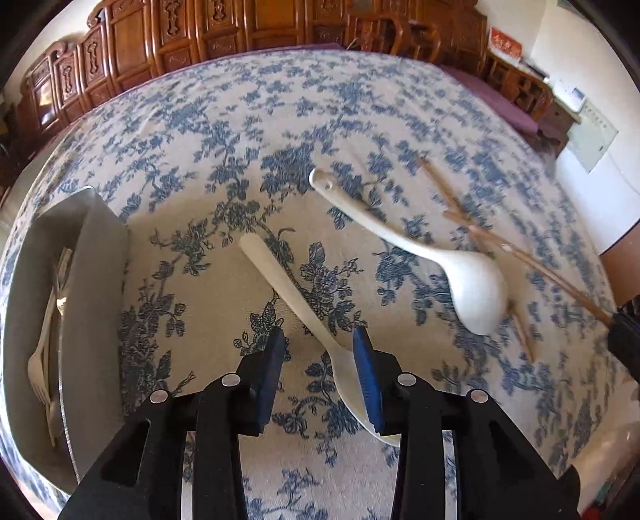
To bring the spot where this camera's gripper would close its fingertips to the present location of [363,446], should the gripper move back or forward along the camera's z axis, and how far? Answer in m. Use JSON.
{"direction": "back", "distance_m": 0.023}

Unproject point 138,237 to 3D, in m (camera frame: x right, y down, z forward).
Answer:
(-0.146, -0.028, 0.158)

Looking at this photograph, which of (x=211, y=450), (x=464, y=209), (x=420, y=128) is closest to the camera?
(x=211, y=450)

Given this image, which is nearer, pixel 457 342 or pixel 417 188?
pixel 457 342

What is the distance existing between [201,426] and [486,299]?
0.152 m

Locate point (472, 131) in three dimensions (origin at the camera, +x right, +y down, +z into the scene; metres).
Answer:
(0.219, -0.201, 0.259)

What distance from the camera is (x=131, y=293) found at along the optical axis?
0.138m

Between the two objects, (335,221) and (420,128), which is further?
(420,128)

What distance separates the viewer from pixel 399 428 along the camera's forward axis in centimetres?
6.2

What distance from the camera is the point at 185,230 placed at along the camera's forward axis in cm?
16.1

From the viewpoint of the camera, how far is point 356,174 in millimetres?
192

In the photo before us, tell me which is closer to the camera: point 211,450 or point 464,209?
point 211,450

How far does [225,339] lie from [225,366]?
1.6cm

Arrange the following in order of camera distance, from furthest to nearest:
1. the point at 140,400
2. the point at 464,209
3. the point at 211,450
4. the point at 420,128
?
1. the point at 420,128
2. the point at 464,209
3. the point at 140,400
4. the point at 211,450

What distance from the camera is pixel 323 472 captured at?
100 millimetres

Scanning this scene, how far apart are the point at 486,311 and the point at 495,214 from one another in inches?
4.79

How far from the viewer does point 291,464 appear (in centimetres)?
10.1

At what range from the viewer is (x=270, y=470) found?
0.099 metres

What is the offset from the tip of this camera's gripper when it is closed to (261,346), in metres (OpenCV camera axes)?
(-0.032, 0.007, -0.001)

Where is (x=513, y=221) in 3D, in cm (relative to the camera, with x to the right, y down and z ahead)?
(19.3, -5.1, 18.5)

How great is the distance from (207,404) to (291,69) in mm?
473

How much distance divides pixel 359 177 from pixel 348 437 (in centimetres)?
18.5

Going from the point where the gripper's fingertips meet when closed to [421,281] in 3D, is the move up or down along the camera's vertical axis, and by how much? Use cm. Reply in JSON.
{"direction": "up", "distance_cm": 2.8}

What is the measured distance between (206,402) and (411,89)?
45.9cm

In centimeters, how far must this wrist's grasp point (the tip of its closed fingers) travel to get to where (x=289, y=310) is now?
2.3

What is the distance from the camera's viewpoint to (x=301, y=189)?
0.591ft

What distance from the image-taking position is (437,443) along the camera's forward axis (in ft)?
0.154
